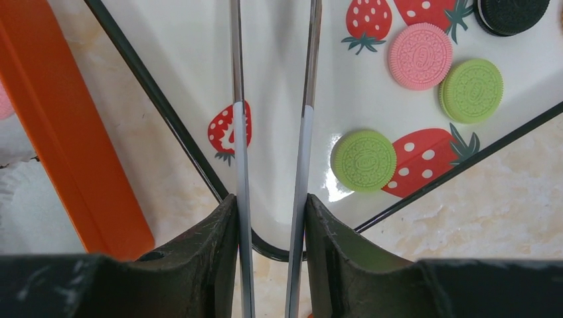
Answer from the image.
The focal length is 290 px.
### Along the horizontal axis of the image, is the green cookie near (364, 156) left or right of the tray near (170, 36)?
right

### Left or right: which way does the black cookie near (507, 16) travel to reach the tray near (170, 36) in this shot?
left

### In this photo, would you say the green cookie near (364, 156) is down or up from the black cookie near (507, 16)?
down

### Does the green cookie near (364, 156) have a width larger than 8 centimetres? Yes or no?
no

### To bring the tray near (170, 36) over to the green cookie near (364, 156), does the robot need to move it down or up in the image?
down

